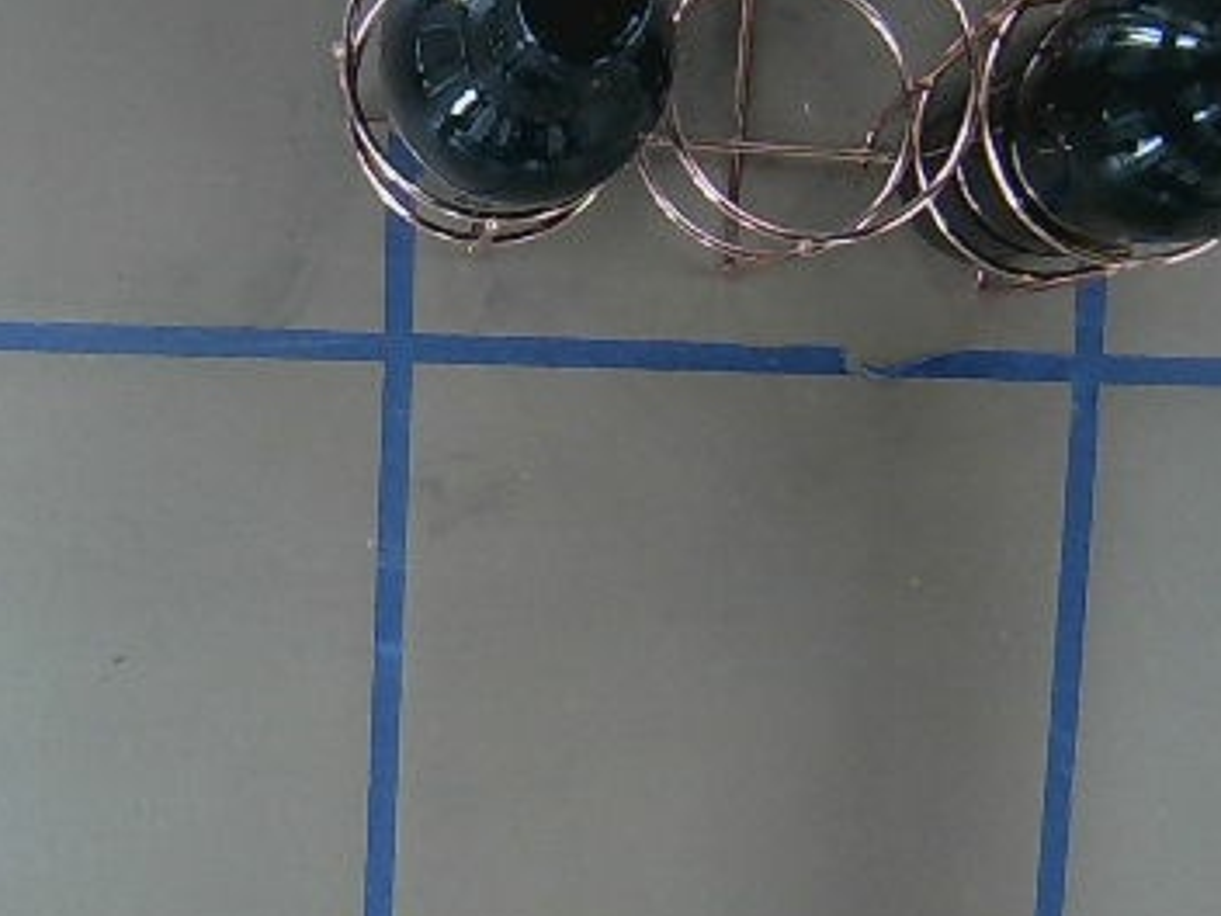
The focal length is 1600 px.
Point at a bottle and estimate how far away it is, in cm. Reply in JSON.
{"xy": [528, 22], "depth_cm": 28.9}
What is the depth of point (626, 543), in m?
0.55
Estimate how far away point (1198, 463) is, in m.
0.55
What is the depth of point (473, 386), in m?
0.55
